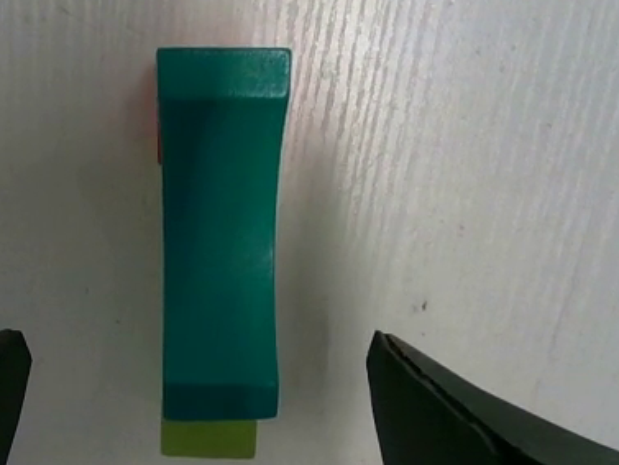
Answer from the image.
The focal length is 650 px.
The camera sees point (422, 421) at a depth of 0.113 m.
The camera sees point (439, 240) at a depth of 0.184 m.
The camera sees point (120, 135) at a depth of 0.164 m.
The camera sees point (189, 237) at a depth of 0.132 m.
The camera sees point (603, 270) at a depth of 0.193 m.
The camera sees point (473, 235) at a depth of 0.185 m.
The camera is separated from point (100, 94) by 0.161 m.
